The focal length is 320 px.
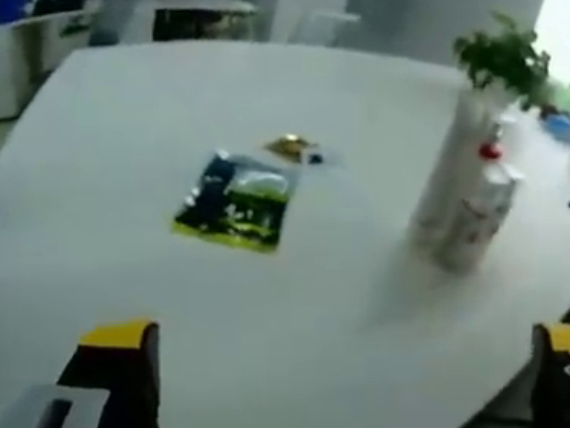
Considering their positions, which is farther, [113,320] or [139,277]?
[139,277]

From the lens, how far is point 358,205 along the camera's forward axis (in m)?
0.402

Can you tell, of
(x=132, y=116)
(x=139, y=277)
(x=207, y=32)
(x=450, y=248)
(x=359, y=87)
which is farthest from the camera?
(x=207, y=32)

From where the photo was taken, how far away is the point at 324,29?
1.208 metres

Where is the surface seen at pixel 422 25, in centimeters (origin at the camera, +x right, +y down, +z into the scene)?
(127.8, -183.6, 256.3)

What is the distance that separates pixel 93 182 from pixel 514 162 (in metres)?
0.798

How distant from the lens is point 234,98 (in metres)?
0.612

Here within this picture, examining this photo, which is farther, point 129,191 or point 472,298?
point 129,191

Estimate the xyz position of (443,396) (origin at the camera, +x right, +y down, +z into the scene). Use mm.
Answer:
(122, 156, 215)

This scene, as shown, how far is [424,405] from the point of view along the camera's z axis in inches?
8.27

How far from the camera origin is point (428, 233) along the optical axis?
1.105ft

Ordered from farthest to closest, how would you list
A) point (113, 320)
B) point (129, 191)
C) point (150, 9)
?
point (150, 9) > point (129, 191) > point (113, 320)

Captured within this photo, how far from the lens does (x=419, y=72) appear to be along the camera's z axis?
1.123 m

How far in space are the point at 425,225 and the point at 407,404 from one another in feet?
0.641

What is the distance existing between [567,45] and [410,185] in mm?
2382

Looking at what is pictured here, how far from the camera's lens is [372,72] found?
0.951 m

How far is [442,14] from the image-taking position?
2.326 meters

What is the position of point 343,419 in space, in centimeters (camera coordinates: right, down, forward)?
(3.5, 15.3, 20.4)

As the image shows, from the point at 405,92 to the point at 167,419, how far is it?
925mm

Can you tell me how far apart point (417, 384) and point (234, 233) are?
0.744ft

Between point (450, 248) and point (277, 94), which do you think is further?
point (277, 94)

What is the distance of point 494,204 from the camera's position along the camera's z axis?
0.270m

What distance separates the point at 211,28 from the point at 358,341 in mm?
3542
